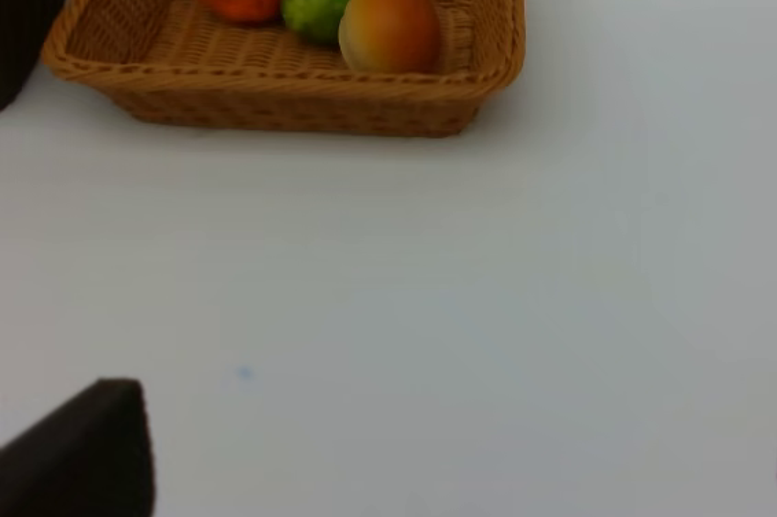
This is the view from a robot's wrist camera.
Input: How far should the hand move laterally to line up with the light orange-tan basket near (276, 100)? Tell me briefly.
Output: 104 mm left, roughly.
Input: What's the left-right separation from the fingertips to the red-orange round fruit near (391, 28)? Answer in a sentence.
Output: I'd say 32 mm left.
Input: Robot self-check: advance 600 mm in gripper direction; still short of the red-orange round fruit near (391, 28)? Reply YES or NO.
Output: NO
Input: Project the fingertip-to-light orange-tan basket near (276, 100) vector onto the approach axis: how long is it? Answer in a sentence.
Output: The light orange-tan basket near (276, 100) is 405 mm ahead.
